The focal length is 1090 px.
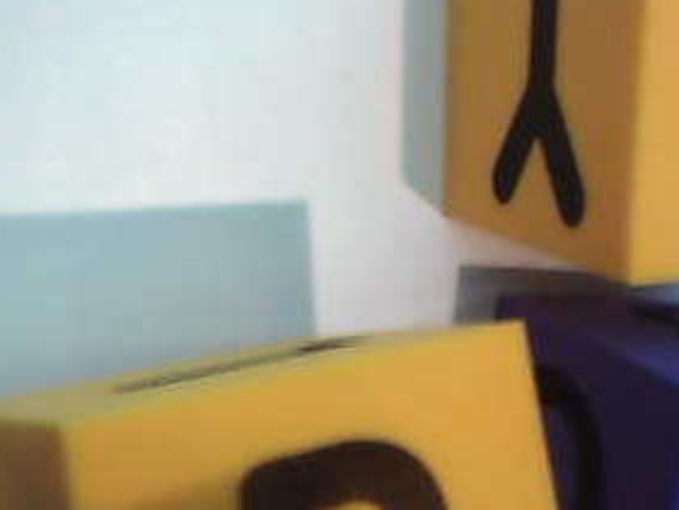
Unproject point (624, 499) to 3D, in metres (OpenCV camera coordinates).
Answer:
(0.036, 0.031, 0.138)

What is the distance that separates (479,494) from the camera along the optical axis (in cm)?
10.8

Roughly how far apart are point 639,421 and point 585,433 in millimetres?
12

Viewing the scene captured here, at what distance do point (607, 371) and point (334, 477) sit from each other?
0.183ft

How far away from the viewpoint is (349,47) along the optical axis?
15.6cm

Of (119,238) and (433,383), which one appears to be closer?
(433,383)

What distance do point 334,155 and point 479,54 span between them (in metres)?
0.025

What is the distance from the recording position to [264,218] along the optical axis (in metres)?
0.157

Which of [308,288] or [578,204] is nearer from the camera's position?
[578,204]

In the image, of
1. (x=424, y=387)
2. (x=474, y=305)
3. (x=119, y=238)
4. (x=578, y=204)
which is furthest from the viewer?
(x=474, y=305)

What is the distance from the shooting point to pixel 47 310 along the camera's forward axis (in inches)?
5.88

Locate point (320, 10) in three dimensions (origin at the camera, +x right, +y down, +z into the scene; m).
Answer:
(-0.003, -0.034, 0.154)

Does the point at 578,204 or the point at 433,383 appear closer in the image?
the point at 433,383

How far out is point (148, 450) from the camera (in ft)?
0.304

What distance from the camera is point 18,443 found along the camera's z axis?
0.329 ft

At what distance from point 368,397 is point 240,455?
0.57 inches

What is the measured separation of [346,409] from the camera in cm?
10.3

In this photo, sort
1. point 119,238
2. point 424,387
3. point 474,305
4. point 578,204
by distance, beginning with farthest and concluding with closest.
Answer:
point 474,305 > point 119,238 > point 578,204 > point 424,387

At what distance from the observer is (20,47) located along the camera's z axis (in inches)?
5.58

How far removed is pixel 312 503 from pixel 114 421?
0.065 ft

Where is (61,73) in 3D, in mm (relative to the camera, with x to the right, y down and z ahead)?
(-36, -24, 144)

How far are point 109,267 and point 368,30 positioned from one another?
0.162 ft

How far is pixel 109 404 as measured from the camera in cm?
9.9
